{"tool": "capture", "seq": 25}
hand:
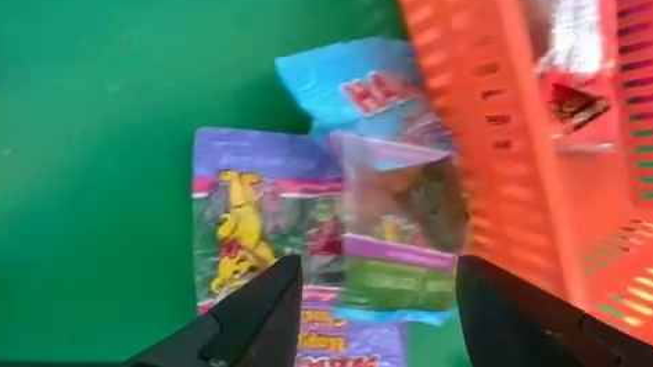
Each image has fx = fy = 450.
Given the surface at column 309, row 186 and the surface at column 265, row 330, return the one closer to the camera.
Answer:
surface at column 265, row 330
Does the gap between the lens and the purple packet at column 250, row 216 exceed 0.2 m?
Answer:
nope
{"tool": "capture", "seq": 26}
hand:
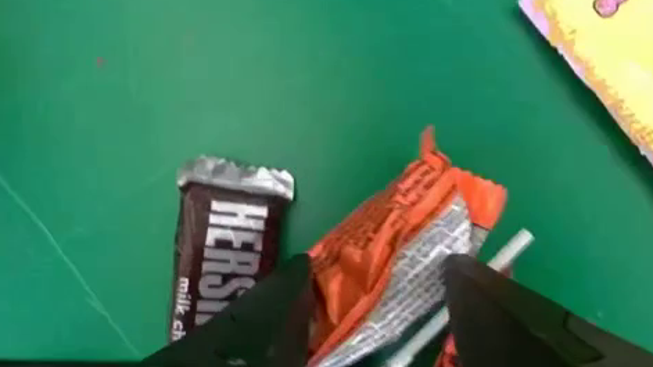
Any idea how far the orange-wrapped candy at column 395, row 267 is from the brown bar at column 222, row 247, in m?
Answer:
0.043
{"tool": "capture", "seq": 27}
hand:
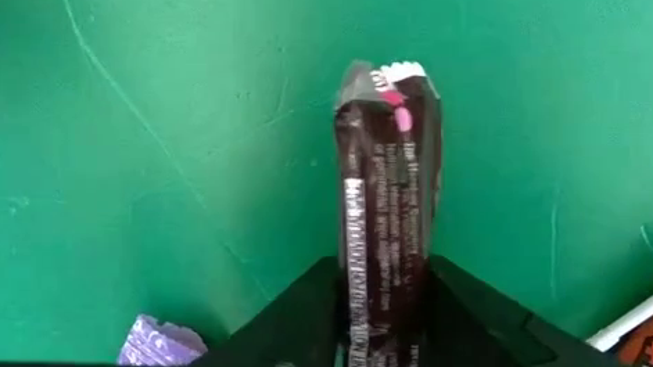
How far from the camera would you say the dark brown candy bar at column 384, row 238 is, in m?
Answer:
0.082
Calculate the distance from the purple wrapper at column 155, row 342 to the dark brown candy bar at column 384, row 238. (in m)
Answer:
0.059
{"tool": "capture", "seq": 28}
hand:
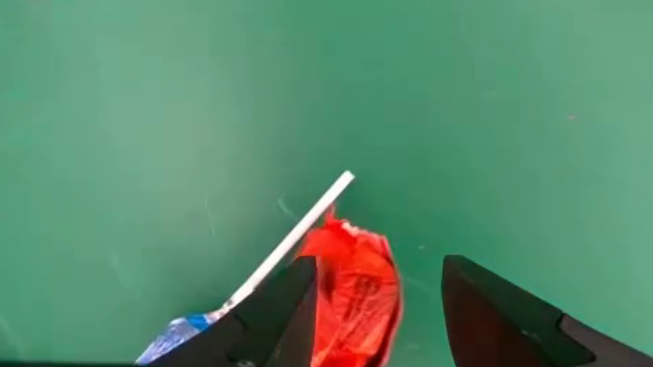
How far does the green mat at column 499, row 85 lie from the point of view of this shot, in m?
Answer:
0.141
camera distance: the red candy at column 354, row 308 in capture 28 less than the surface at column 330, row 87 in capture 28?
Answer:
yep
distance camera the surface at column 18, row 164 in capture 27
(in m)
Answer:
0.101
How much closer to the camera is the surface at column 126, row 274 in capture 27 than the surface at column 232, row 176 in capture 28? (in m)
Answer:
0.031
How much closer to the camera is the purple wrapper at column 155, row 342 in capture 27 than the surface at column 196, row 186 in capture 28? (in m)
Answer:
0.035
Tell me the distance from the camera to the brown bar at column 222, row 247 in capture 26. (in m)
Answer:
0.113
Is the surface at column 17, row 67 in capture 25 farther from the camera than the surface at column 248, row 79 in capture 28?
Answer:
nope
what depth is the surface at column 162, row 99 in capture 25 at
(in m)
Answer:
0.126
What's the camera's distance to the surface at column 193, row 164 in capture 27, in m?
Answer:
0.102
